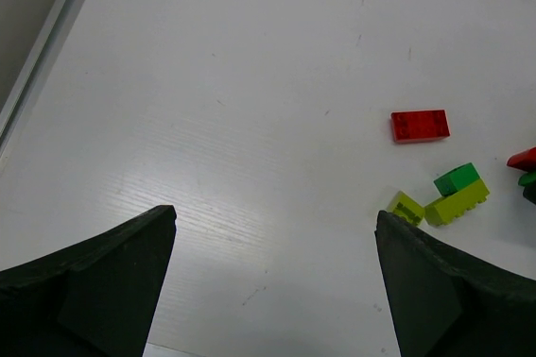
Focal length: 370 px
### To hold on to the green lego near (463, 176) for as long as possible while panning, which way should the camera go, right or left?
right

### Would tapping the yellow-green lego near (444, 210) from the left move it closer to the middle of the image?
no

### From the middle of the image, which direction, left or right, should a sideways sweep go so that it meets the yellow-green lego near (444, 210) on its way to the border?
right

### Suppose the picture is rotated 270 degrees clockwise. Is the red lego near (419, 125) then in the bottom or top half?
top

